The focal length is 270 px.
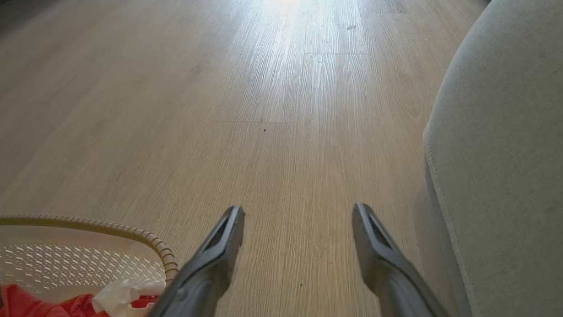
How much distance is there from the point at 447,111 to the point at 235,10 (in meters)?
0.995

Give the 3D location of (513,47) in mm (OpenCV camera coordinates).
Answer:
(178, -85, 199)

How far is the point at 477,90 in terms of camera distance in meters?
0.235

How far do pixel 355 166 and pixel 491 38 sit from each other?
0.972 ft

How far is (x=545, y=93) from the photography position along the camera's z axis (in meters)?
0.165

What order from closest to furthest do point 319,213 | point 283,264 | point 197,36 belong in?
point 283,264 → point 319,213 → point 197,36

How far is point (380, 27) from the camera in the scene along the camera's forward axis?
87.3 cm

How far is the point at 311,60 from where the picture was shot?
0.762 m

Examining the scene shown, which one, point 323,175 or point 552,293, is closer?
point 552,293

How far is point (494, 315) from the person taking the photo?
0.633ft

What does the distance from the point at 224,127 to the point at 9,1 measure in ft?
5.655

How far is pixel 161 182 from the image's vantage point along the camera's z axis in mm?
511

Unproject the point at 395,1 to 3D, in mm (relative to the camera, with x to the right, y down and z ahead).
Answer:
(423, -580, 1002)

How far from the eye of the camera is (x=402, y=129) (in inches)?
21.65

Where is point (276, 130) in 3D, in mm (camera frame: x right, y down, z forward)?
(-11, -58, 580)

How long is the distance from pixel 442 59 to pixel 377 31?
0.232m

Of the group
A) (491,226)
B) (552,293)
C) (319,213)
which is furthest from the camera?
(319,213)

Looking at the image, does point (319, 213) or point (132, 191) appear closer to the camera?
point (319, 213)

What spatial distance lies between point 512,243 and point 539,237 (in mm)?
24

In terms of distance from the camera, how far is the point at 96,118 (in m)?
0.667

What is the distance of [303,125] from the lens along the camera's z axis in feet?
1.914

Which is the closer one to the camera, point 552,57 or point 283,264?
point 552,57

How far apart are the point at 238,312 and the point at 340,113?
0.433m
